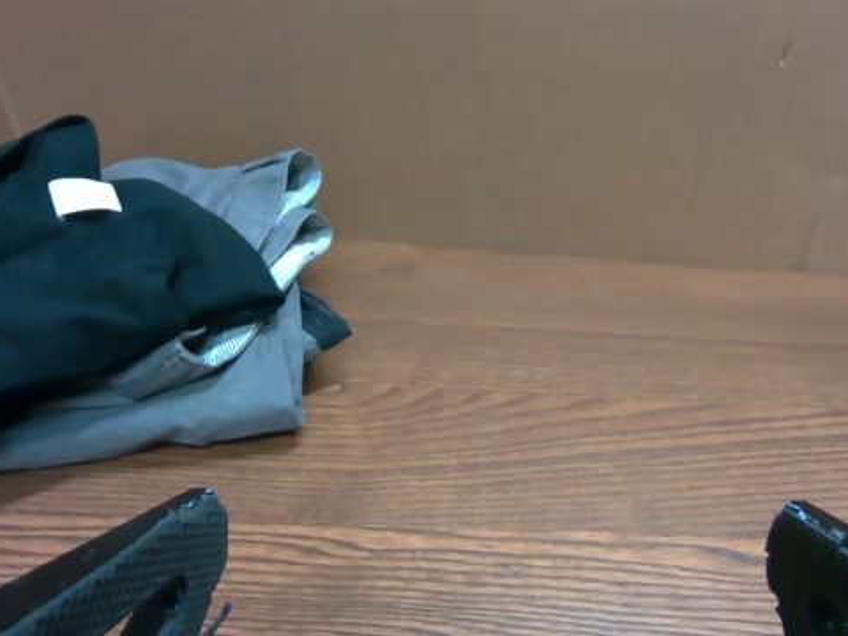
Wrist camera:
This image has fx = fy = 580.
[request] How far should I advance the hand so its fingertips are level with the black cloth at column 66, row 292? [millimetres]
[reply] 189 mm
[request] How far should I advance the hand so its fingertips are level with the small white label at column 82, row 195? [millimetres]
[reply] 281 mm
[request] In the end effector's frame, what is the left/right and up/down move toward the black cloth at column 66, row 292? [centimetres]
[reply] left 21.7 cm; down 4.0 cm
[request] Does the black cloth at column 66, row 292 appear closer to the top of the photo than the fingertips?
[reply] yes
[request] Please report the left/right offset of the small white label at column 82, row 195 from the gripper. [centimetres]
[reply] left 26.2 cm
